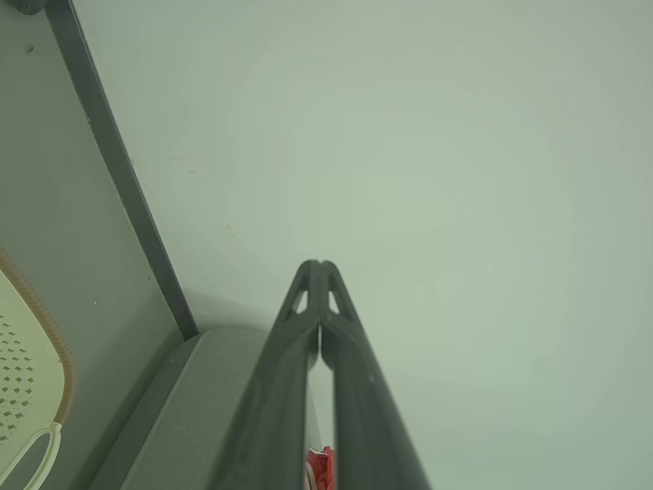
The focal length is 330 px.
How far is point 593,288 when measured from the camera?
25.31 inches

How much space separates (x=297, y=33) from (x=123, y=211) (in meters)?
0.479

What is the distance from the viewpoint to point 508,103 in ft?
1.679

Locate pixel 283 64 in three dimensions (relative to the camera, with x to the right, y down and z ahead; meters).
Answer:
(-0.065, -0.282, 0.514)

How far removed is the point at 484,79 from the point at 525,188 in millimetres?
199

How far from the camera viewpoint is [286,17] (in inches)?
18.99

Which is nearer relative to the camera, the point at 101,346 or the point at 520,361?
the point at 101,346

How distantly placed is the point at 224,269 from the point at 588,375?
2.929 ft

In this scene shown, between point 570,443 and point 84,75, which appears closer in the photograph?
point 84,75

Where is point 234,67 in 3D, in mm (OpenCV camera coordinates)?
(-146, -283, 520)

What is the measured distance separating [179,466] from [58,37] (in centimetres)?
73.7

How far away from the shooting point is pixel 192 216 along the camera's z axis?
65.6 centimetres

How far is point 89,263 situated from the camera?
56.6 cm

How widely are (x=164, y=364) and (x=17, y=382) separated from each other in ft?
1.314

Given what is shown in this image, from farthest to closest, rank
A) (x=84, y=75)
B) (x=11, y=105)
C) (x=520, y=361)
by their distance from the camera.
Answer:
(x=520, y=361), (x=84, y=75), (x=11, y=105)

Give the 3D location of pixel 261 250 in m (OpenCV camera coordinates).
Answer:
(-0.135, 0.013, 0.683)

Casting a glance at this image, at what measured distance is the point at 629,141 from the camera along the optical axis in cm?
51.4

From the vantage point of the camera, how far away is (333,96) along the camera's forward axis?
531mm

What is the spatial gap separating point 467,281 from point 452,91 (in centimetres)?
36.5

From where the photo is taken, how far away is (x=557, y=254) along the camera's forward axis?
620 mm

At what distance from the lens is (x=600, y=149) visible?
1.722 ft

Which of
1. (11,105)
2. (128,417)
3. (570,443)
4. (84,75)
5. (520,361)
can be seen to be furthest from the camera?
(570,443)

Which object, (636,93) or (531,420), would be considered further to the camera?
(531,420)
